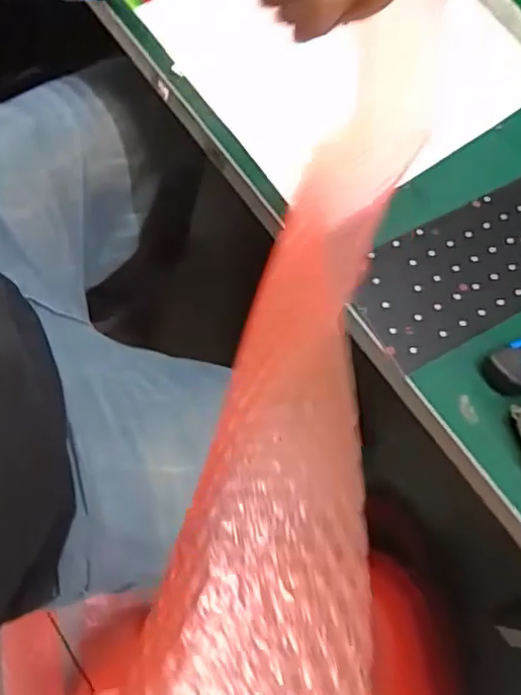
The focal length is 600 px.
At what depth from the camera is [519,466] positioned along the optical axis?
468 millimetres

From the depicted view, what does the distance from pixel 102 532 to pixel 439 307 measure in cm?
31.3

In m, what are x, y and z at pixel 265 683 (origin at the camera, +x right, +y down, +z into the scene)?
(-0.001, 0.105, 0.196)

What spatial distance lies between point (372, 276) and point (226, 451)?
0.846 feet

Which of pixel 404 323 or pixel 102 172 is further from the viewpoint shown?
pixel 102 172

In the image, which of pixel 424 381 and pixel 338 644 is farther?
pixel 424 381

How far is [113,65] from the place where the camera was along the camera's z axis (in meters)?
0.62

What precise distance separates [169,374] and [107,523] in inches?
6.27

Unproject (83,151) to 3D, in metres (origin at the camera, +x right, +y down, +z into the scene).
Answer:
(-0.168, -0.184, 0.531)

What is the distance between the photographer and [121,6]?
18.94 inches

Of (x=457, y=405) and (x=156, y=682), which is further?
(x=457, y=405)

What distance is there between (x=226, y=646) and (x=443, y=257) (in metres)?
0.38

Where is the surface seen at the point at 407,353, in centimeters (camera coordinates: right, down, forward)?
(9.9, 0.3, 46.3)

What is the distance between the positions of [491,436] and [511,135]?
265 millimetres

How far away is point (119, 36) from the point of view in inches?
19.17

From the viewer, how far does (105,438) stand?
483mm

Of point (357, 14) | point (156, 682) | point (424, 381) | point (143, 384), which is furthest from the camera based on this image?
point (143, 384)

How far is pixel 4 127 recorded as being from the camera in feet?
1.67

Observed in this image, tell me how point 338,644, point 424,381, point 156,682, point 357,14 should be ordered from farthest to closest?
point 424,381 → point 357,14 → point 338,644 → point 156,682

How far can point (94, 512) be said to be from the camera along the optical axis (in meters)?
0.47

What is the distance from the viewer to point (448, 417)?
1.526ft

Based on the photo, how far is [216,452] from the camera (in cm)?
25.4

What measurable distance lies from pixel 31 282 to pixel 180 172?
0.27 m
